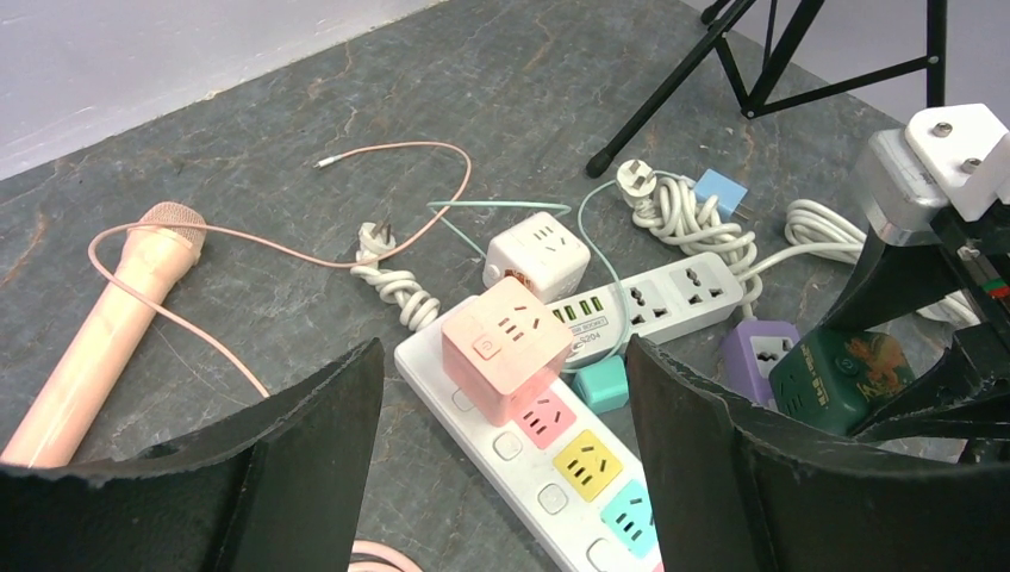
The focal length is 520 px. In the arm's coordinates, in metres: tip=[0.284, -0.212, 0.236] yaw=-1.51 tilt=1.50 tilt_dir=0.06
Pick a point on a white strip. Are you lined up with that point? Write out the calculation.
White strip: pixel (524, 464)
Spot straight below the gripper: (489, 517)
Error right in the picture ~ 0.021 m
Error up in the picture ~ 0.025 m
Picture right, in the arm's axes = (cos(yaw), sin(yaw)) = (cos(-1.51), sin(-1.51)) = (0.061, -0.998)
Picture up, in the arm's axes = (-sin(yaw), cos(yaw)) = (0.998, 0.061)
Move = error right * picture right + error up * picture up = 0.021 * (0.061, -0.998) + 0.025 * (0.998, 0.061) = (0.026, -0.019) m
New position = tip + move = (0.284, -0.212) + (0.026, -0.019) = (0.310, -0.231) m
Distance to move = sqrt(0.026**2 + (-0.019)**2) = 0.032 m
Lined up (within 0.02 m)? 0.032 >= 0.02, so no
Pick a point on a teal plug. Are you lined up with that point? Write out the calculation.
Teal plug: pixel (599, 384)
Spot straight below the gripper: (489, 517)
Error right in the picture ~ 0.072 m
Error up in the picture ~ 0.076 m
Picture right, in the arm's axes = (cos(yaw), sin(yaw)) = (cos(-1.51), sin(-1.51)) = (0.061, -0.998)
Picture up, in the arm's axes = (-sin(yaw), cos(yaw)) = (0.998, 0.061)
Move = error right * picture right + error up * picture up = 0.072 * (0.061, -0.998) + 0.076 * (0.998, 0.061) = (0.080, -0.067) m
New position = tip + move = (0.284, -0.212) + (0.080, -0.067) = (0.364, -0.279) m
Distance to move = sqrt(0.080**2 + (-0.067)**2) = 0.104 m
Lined up (within 0.02 m)? 0.104 >= 0.02, so no
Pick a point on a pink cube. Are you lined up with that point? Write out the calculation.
Pink cube: pixel (499, 340)
Spot straight below the gripper: (489, 517)
Error right in the picture ~ 0.003 m
Error up in the picture ~ 0.078 m
Picture right, in the arm's axes = (cos(yaw), sin(yaw)) = (cos(-1.51), sin(-1.51)) = (0.061, -0.998)
Picture up, in the arm's axes = (-sin(yaw), cos(yaw)) = (0.998, 0.061)
Move = error right * picture right + error up * picture up = 0.003 * (0.061, -0.998) + 0.078 * (0.998, 0.061) = (0.078, 0.002) m
New position = tip + move = (0.284, -0.212) + (0.078, 0.002) = (0.362, -0.210) m
Distance to move = sqrt(0.078**2 + 0.002**2) = 0.078 m
Lined up (within 0.02 m)? 0.078 >= 0.02, so no
